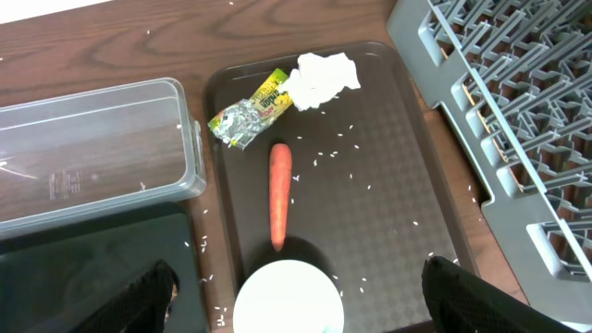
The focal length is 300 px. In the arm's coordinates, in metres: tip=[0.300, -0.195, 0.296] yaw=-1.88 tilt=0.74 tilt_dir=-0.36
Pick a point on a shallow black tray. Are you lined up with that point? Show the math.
Shallow black tray: at (354, 234)
Where the gripper would land, going straight down: (286, 259)
Offset right in the picture ≈ 0.089 m
Offset up in the picture ≈ 0.031 m
Picture right, in the arm's axes = (cos(yaw), sin(yaw)) = (cos(-1.88), sin(-1.88)) = (-0.304, -0.953)
Picture up, in the arm's axes = (-sin(yaw), cos(yaw)) = (0.953, -0.304)
Move = offset right × picture right + offset up × picture up = 0.089 × (-0.304, -0.953) + 0.031 × (0.953, -0.304) = (0.002, -0.094) m
Target = tip + move = (0.300, -0.195) + (0.002, -0.094) = (0.302, -0.289) m
Distance to move = √(0.002² + (-0.094)²) = 0.094 m
Lined up (within 0.02 m)? 0.094 ≥ 0.02, so no
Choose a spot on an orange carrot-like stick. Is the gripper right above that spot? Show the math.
Orange carrot-like stick: at (280, 161)
Where the gripper would land, going straight down: (286, 259)
Offset right in the picture ≈ -0.009 m
Offset up in the picture ≈ 0.121 m
Picture right, in the arm's axes = (cos(yaw), sin(yaw)) = (cos(-1.88), sin(-1.88)) = (-0.304, -0.953)
Picture up, in the arm's axes = (-sin(yaw), cos(yaw)) = (0.953, -0.304)
Move = offset right × picture right + offset up × picture up = -0.009 × (-0.304, -0.953) + 0.121 × (0.953, -0.304) = (0.118, -0.028) m
Target = tip + move = (0.300, -0.195) + (0.118, -0.028) = (0.418, -0.223) m
Distance to move = √(0.118² + (-0.028)²) = 0.121 m
Lined up (within 0.02 m)? 0.121 ≥ 0.02, so no
